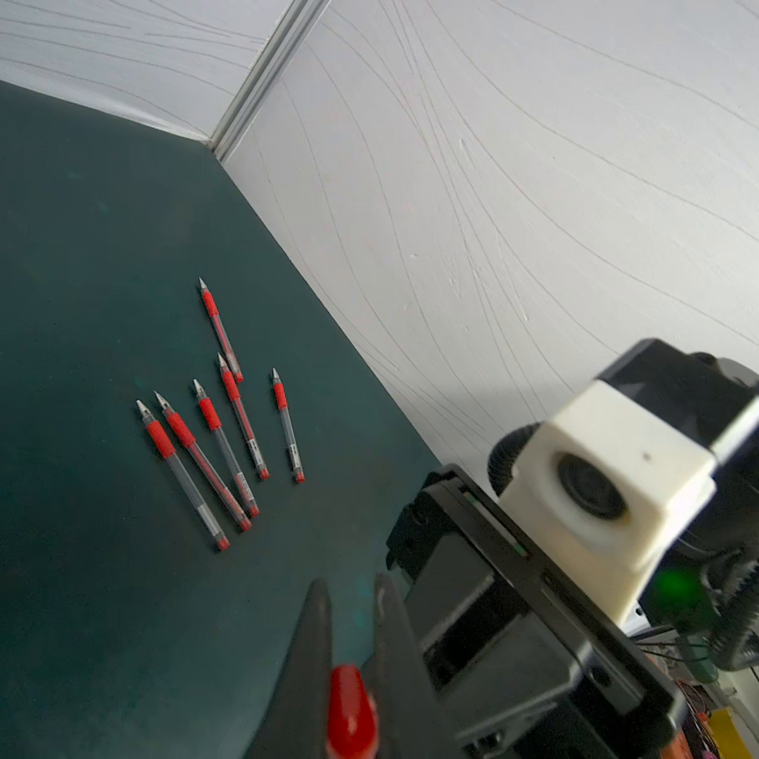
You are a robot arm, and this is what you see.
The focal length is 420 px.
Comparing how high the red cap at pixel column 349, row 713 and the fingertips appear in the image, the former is lower.
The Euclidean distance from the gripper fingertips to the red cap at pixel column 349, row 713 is 0.020 m.
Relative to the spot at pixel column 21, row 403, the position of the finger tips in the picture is lower.
